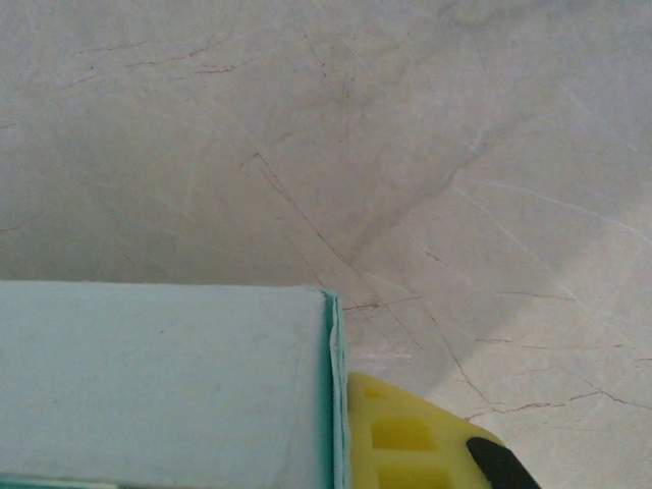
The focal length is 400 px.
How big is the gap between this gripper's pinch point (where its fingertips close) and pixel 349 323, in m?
0.038

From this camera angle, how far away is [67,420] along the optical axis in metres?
0.071

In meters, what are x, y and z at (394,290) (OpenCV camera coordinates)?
(0.023, 0.014, 0.125)

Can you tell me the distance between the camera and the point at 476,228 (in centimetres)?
11.9

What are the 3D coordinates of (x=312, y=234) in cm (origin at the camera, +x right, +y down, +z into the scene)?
(-0.3, -0.3, 12.0)

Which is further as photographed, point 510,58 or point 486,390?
point 486,390

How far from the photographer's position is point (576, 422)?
137 mm

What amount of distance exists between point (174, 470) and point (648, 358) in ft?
0.482

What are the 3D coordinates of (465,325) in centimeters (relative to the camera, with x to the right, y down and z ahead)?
(4.6, 2.5, 12.8)

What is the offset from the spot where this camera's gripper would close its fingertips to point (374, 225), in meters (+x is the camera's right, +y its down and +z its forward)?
(0.014, -0.041, 0.026)

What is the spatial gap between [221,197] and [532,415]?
0.415ft

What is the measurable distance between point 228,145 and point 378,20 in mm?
52

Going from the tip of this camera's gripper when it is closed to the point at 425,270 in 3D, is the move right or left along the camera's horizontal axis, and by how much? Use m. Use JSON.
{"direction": "right", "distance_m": 0.030}

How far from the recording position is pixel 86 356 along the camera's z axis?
0.086 m

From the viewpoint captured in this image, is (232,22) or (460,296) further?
(460,296)

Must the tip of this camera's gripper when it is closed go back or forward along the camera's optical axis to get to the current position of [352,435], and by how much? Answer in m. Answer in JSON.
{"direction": "back", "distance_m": 0.028}

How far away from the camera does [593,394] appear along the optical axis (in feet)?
0.438

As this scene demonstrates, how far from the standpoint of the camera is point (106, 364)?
84 mm

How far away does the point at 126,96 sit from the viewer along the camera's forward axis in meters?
0.110

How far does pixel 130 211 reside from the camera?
11.9cm

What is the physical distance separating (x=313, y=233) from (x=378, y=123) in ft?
0.120

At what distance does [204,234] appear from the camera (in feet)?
0.397

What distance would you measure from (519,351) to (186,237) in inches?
4.41

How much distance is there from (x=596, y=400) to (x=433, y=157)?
0.332 feet
